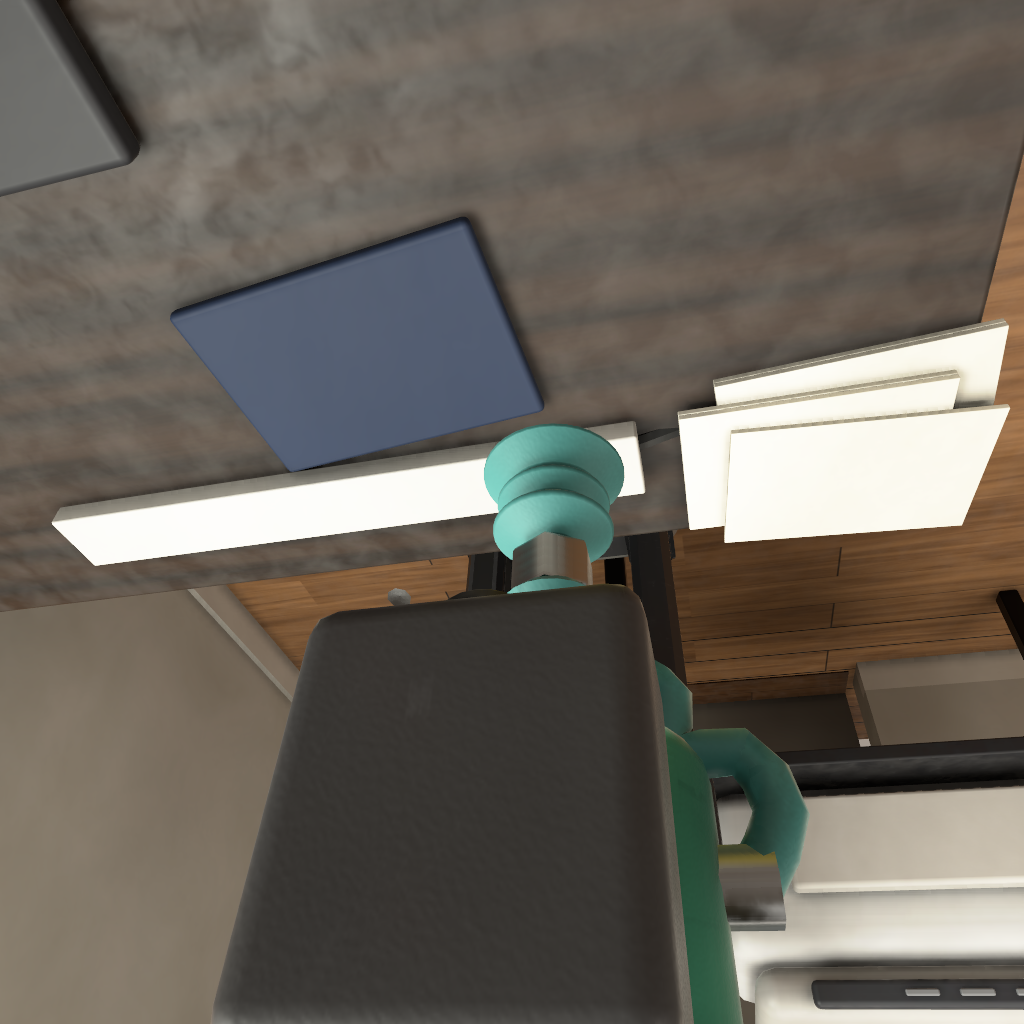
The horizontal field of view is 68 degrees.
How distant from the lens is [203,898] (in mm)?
2005

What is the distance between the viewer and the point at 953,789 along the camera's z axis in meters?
1.362

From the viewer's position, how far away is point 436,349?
26.21 inches

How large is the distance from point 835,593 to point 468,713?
231.7 cm

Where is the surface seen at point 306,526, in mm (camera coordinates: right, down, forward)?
(-225, 16, 831)

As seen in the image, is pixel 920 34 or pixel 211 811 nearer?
pixel 920 34

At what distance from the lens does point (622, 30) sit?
1.614 feet

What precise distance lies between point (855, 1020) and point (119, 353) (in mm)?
1459

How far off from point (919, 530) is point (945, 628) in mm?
508

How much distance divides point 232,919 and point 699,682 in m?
1.586

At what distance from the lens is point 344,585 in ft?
7.328

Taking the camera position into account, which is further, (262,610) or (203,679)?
(262,610)

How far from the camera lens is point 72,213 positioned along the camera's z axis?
0.600m

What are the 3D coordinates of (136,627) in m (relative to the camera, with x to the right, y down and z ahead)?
(-0.934, 0.287, 1.890)

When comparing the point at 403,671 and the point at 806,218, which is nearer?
the point at 403,671

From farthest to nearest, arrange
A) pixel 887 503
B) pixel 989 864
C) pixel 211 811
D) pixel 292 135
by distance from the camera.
pixel 211 811 > pixel 989 864 > pixel 887 503 > pixel 292 135

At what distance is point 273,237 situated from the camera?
1.997ft

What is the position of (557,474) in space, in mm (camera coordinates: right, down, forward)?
(7, -6, 123)

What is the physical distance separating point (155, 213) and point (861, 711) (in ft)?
8.198

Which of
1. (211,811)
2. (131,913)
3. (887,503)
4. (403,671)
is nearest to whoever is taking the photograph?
(403,671)

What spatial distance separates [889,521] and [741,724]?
197.7 cm

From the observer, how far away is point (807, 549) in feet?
6.668

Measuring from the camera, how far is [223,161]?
565 millimetres
